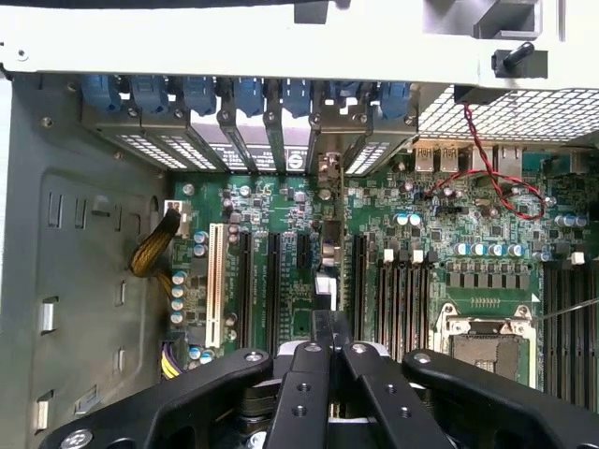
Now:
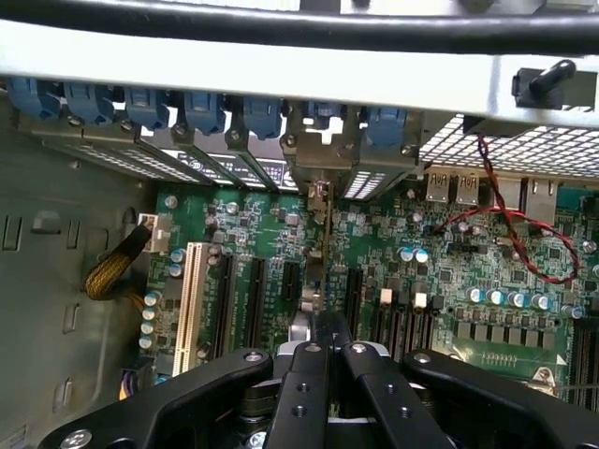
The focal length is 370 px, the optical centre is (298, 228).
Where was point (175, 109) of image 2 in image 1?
[219, 98]
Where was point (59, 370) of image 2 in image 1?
[114, 339]
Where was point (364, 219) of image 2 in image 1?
[363, 192]
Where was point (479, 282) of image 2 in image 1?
[464, 239]
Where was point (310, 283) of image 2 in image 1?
[330, 241]
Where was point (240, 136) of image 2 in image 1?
[275, 116]
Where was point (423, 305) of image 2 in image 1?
[420, 260]
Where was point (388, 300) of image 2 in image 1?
[390, 259]
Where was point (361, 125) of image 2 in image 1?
[372, 103]
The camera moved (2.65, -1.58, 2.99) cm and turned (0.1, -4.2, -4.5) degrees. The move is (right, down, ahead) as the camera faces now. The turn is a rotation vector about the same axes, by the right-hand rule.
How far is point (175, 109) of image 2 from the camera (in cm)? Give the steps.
Match in image 1: (219, 98)
Lens distortion: small
Without the rotation = (219, 98) rotated by (-0.1, 4.2, 4.5) degrees = (257, 96)
Shift in x = 257 - 175 = 82 px
Pixels from centre = 257 - 298 = -41 px
Depth = (focal length * move right - pixels from centre * move ahead) / shift = (370 * 2.65 - (-41) * 2.99) / 82 = (980.5 - (-122.59)) / 82 = 1103.09 / 82 = 13.5 cm
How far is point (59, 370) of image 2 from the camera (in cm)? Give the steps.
Match in image 1: (114, 339)
Lens distortion: small
Without the rotation = (114, 339) rotated by (-0.1, 4.2, 4.5) degrees = (139, 323)
Shift in x = 139 - 59 = 80 px
Pixels from centre = 139 - 298 = -159 px
Depth = (focal length * move right - pixels from centre * move ahead) / shift = (370 * 2.65 - (-159) * 2.99) / 80 = (980.5 - (-475.41)) / 80 = 1455.91 / 80 = 18.2 cm
